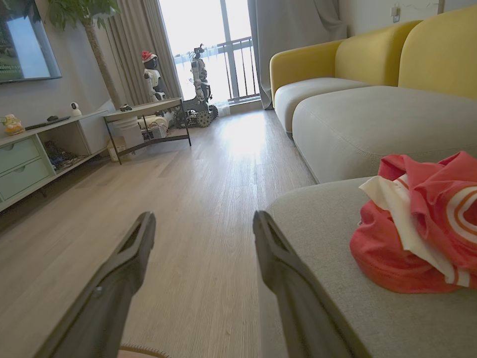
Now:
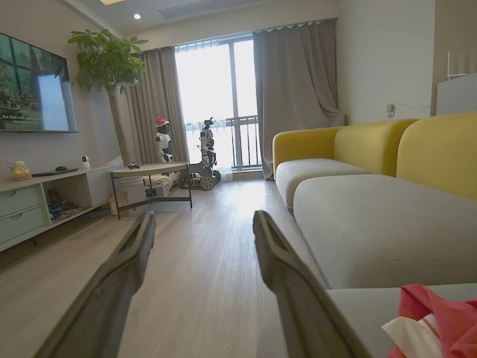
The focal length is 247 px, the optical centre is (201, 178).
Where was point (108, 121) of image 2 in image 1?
[92, 62]
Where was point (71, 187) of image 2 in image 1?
[67, 136]
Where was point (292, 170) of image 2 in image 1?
[290, 92]
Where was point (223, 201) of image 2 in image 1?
[222, 136]
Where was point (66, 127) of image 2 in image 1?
[47, 73]
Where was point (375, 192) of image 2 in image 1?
[373, 101]
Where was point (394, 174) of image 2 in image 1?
[395, 84]
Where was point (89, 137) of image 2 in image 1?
[75, 82]
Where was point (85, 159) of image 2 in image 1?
[75, 106]
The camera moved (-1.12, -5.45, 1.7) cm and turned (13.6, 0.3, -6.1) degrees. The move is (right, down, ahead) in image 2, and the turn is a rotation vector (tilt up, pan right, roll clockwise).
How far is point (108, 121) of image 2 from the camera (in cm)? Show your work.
Same point in image 1: (92, 62)
Lens distortion: small
With the camera's turn undone = (92, 62) rotated by (-13.6, -0.3, 6.1) degrees = (108, 117)
Shift in y = 117 − 121 = -4 px, too small to triangulate
Depth by eye ≈ 313.4 cm
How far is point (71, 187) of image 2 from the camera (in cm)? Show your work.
Same point in image 1: (67, 136)
Lens distortion: small
With the camera's turn undone = (67, 136) rotated by (-13.6, -0.3, 6.1) degrees = (70, 181)
Shift in y = 181 − 187 = -6 px, too small to triangulate
Depth by eye ≈ 216.7 cm
